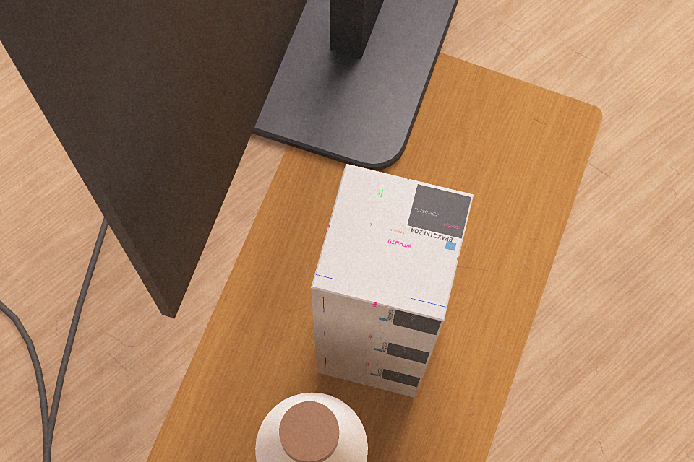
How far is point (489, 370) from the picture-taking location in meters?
0.74

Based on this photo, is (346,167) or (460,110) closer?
(346,167)

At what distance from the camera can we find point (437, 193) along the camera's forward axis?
0.56 m

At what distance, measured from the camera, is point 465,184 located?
2.577 ft

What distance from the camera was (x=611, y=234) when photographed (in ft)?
2.54

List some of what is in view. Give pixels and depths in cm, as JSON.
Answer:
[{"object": "box", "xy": [385, 278], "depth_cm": 54.2}]

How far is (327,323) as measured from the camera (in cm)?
59.9

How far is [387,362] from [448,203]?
139 mm

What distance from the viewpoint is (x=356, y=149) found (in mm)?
783

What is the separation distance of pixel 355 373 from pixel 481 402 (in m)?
0.09

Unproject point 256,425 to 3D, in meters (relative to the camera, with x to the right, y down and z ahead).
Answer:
(-0.062, 0.134, 0.724)

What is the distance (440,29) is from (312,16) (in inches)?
3.93

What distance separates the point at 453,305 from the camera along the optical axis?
75.4 cm

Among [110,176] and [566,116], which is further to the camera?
[566,116]

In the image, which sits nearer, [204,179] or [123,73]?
[123,73]

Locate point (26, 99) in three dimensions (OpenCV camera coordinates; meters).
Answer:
(-0.245, -0.100, 0.807)

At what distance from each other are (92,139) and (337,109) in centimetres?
41.6

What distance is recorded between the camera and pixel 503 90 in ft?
2.67
